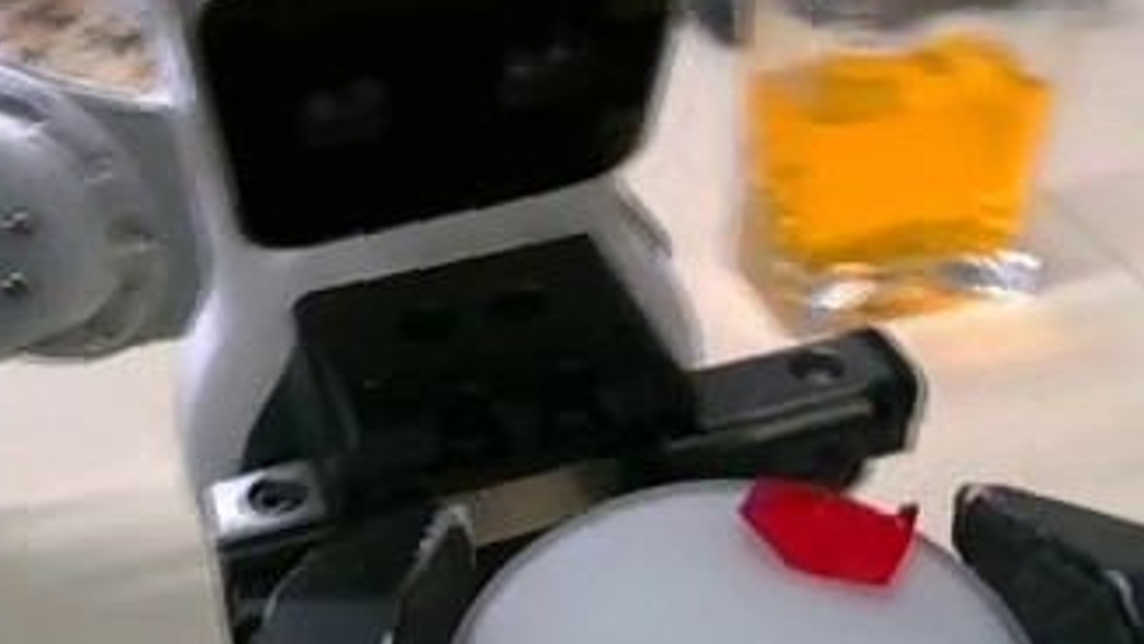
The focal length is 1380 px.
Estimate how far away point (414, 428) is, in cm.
13.2
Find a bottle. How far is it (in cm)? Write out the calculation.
Position in the image: (904, 40)
Edges: (744, 124), (1045, 120)
Apparent size = sqrt((1045 - 744)**2 + (124 - 120)**2) = 301 px
Physical size ~ 9.4 cm
Distance = focal length * physical size / apparent size = 1380 * 9.4 / 301 = 43.1 cm
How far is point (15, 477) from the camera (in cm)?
40.0
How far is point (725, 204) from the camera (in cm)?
52.1
